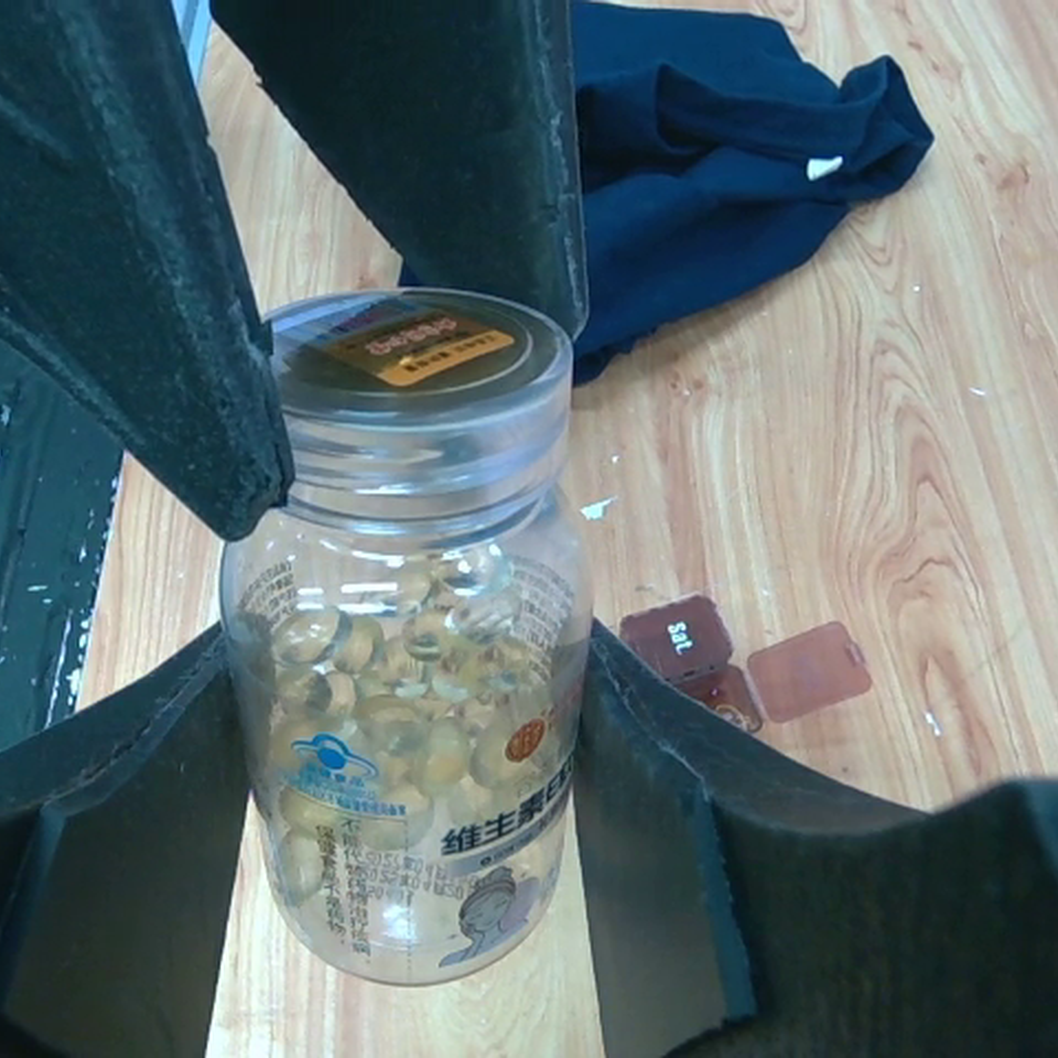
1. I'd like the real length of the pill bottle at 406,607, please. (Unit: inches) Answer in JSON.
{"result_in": 3.8}
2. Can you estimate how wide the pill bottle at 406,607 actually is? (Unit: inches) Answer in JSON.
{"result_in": 1.8}
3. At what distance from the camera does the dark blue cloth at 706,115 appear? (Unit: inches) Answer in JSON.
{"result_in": 15.5}
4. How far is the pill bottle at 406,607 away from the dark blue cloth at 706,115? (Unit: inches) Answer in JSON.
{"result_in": 14.8}
